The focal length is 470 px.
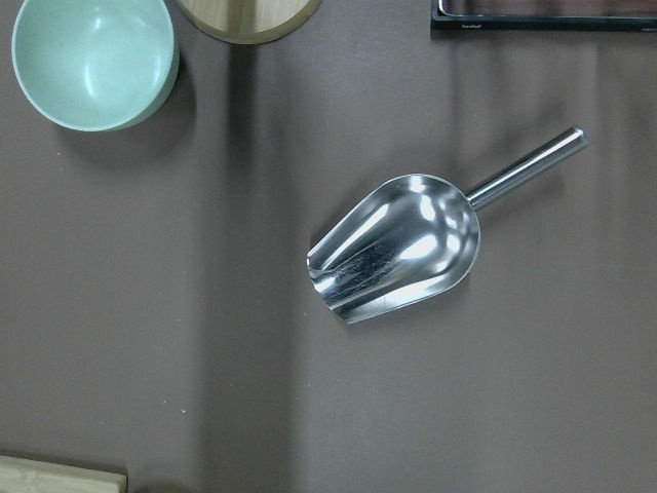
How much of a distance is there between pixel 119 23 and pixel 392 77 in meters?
0.248

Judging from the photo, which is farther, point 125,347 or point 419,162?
point 125,347

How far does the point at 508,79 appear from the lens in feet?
1.315

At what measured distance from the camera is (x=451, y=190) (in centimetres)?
36.0

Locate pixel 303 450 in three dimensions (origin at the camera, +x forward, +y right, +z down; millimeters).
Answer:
(425, -24, 184)

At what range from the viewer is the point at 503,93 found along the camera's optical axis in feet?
1.317

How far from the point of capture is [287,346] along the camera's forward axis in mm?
423

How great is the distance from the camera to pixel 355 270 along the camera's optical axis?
404mm

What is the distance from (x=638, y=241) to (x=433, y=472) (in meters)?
0.263

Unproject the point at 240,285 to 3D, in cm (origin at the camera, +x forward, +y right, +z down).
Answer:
(42.5, -8.0, 3.6)

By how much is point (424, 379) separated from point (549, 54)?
11.63 inches

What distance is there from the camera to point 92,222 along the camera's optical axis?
0.435m

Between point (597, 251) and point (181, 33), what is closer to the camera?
point (597, 251)

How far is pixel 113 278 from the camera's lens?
435mm

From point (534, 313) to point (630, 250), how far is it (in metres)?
0.095

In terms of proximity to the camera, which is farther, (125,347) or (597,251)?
(125,347)

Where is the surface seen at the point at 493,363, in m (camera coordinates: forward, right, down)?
(0.408, 0.141, 0.102)

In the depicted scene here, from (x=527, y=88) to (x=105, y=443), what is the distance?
0.491m

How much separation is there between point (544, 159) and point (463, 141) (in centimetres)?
7.6

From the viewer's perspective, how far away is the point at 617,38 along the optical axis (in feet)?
1.289

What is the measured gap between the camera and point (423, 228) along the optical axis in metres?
0.391
